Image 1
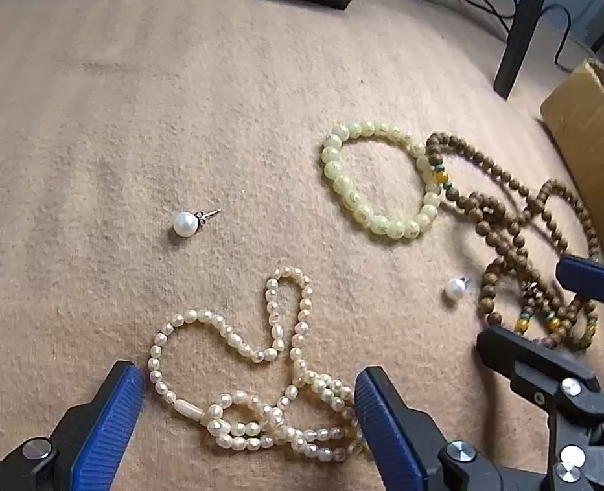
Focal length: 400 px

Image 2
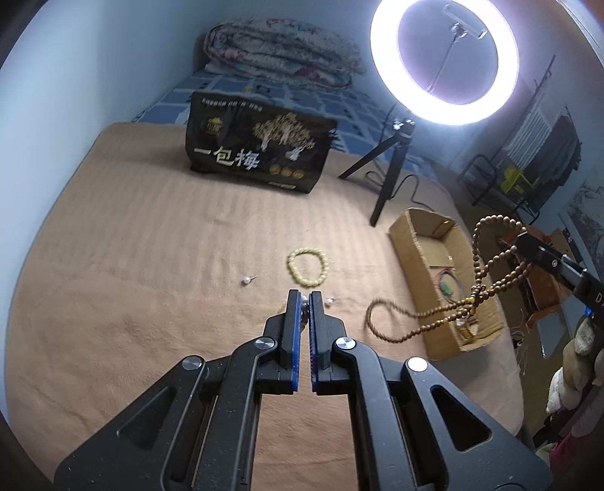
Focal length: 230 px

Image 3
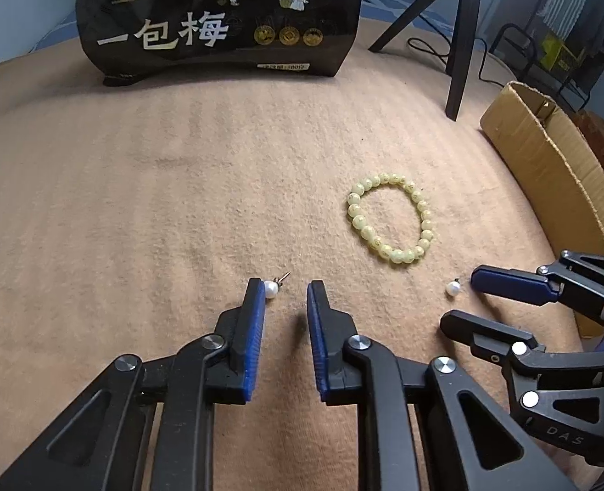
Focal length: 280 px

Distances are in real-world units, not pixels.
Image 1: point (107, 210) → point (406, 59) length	0.20 metres
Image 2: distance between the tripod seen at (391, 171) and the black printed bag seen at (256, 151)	0.24 metres
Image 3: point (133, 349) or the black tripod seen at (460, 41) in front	Point (133, 349)
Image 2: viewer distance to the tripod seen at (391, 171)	0.38 metres
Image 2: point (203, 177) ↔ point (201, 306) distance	0.23 metres
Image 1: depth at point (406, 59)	0.23 metres
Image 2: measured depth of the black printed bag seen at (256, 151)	0.35 metres
